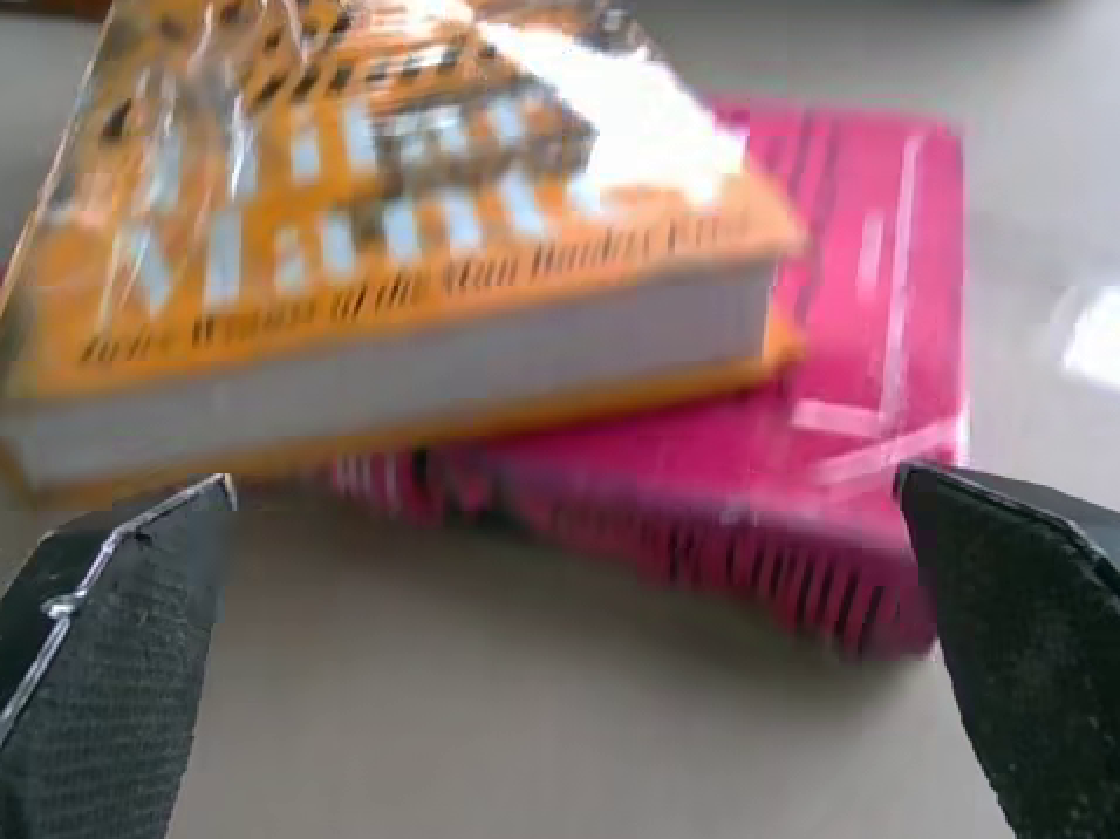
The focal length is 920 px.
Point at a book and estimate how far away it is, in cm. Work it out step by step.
Pixel: (385, 193)
Edge pixels: (12, 258), (730, 130)
Span in pixels = sqrt((730 - 12)^2 + (258 - 130)^2) = 729 px
Actual span: about 13.9 cm
Distance = focal length * actual span / span in pixels = 920 * 13.9 / 729 = 17.5 cm
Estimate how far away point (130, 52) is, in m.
0.25
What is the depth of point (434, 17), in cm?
23.2
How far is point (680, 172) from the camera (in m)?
0.16
